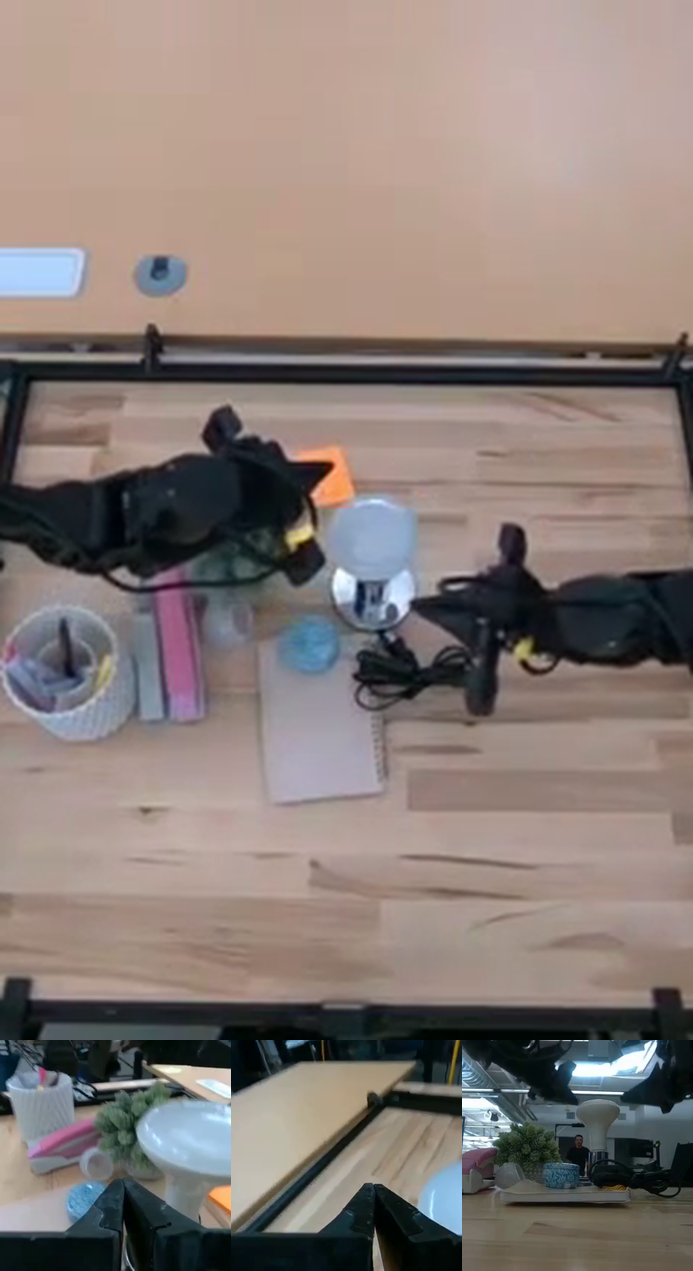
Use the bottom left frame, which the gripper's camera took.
I need to move sideways to line up with the bulb at 206,1136, and the move is 0.056 metres to the right.
The gripper's remaining advance to be level with the bulb at 206,1136 is 0.034 metres.
In the gripper frame, the vertical correction needed to align with the bulb at 206,1136 is 0.019 metres up.
